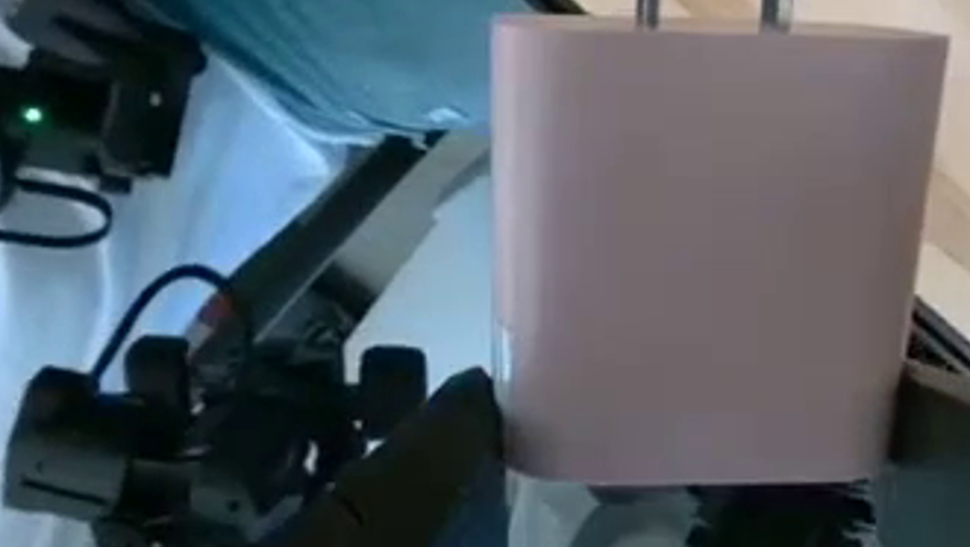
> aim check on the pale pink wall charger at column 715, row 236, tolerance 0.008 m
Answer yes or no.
no
